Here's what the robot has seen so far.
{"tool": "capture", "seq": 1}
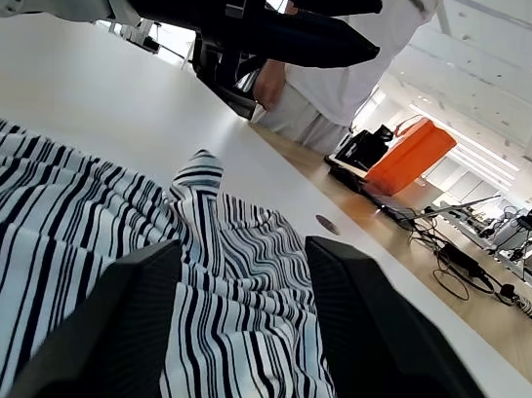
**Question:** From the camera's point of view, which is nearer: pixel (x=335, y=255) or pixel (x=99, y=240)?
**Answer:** Pixel (x=335, y=255), it seems.

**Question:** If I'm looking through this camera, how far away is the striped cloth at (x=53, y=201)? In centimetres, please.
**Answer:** It's roughly 18.1 centimetres from the lens.

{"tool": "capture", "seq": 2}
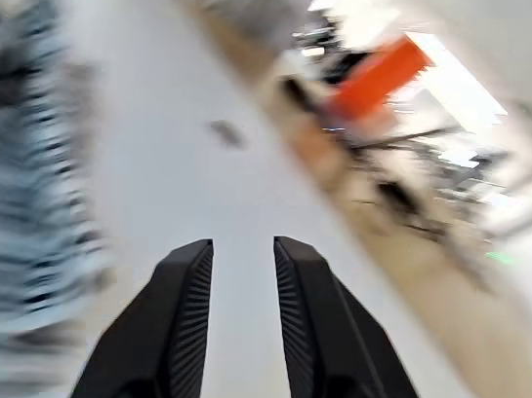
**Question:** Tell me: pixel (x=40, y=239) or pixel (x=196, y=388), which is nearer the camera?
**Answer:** That would be pixel (x=196, y=388).

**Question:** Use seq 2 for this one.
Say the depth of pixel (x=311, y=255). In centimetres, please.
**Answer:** About 8.1 centimetres.

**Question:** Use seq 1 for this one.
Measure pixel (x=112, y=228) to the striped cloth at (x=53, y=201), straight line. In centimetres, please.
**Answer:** Roughly 3.9 centimetres.

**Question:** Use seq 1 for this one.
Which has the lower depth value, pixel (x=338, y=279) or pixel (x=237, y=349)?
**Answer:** Pixel (x=338, y=279), it seems.

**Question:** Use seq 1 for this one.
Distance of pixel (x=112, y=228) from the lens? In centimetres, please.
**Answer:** Pixel (x=112, y=228) sits about 18.9 centimetres away.

